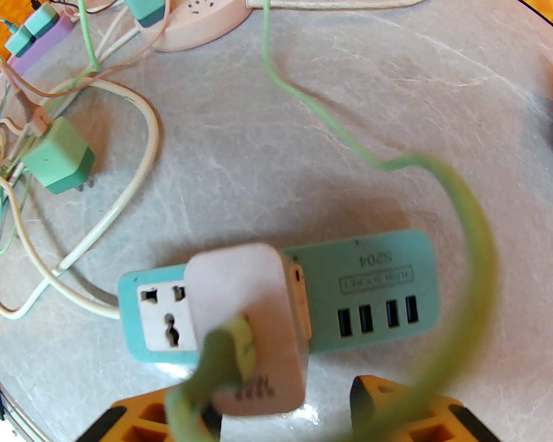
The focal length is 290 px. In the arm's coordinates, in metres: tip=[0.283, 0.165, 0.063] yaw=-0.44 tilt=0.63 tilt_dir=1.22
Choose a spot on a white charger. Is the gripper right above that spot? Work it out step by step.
White charger: at (246, 293)
Going straight down, the gripper lands at: (286, 381)
Gap right in the picture ~ -0.010 m
Gap up in the picture ~ 0.032 m
Picture right, in the arm's axes = (cos(yaw), sin(yaw)) = (cos(-0.44), sin(-0.44)) = (0.905, -0.426)
Picture up, in the arm's axes = (-sin(yaw), cos(yaw)) = (0.426, 0.905)
Move = gap right * picture right + gap up * picture up = -0.010 * (0.905, -0.426) + 0.032 * (0.426, 0.905) = (0.005, 0.033) m
Goal = tip + move = (0.283, 0.165) + (0.005, 0.033) = (0.288, 0.198) m
Length of the move = sqrt(0.005**2 + 0.033**2) = 0.033 m
Lined up (within 0.02 m)? 0.033 >= 0.02, so no
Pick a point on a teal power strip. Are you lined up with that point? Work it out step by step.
Teal power strip: at (371, 267)
Going straight down, the gripper lands at: (286, 381)
Gap right in the picture ~ 0.034 m
Gap up in the picture ~ 0.039 m
Picture right, in the arm's axes = (cos(yaw), sin(yaw)) = (cos(-0.44), sin(-0.44)) = (0.905, -0.426)
Picture up, in the arm's axes = (-sin(yaw), cos(yaw)) = (0.426, 0.905)
Move = gap right * picture right + gap up * picture up = 0.034 * (0.905, -0.426) + 0.039 * (0.426, 0.905) = (0.047, 0.021) m
Goal = tip + move = (0.283, 0.165) + (0.047, 0.021) = (0.330, 0.186) m
Length of the move = sqrt(0.047**2 + 0.021**2) = 0.051 m
Lined up (within 0.02 m)? 0.051 >= 0.02, so no
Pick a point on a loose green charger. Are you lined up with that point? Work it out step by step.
Loose green charger: at (59, 157)
Going straight down, the gripper lands at: (286, 381)
Gap right in the picture ~ -0.136 m
Gap up in the picture ~ 0.104 m
Picture right, in the arm's axes = (cos(yaw), sin(yaw)) = (cos(-0.44), sin(-0.44)) = (0.905, -0.426)
Picture up, in the arm's axes = (-sin(yaw), cos(yaw)) = (0.426, 0.905)
Move = gap right * picture right + gap up * picture up = -0.136 * (0.905, -0.426) + 0.104 * (0.426, 0.905) = (-0.079, 0.152) m
Goal = tip + move = (0.283, 0.165) + (-0.079, 0.152) = (0.204, 0.317) m
Length of the move = sqrt((-0.079)**2 + 0.152**2) = 0.171 m
Lined up (within 0.02 m)? 0.171 >= 0.02, so no
